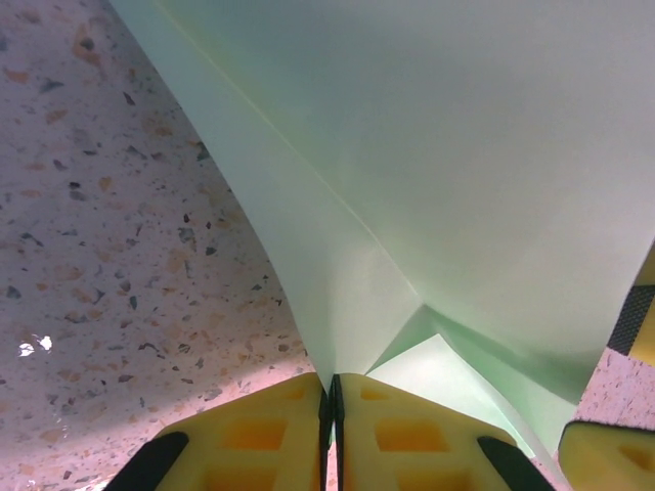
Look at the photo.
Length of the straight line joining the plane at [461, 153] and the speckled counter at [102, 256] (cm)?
about 8.9 centimeters
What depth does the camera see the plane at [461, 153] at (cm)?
about 10.6 centimeters
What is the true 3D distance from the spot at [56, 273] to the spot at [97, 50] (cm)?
about 4.2 centimeters
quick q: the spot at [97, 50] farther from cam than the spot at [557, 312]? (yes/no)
no
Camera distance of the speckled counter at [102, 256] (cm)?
about 7.9 centimeters
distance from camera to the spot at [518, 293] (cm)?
about 13.3 centimeters
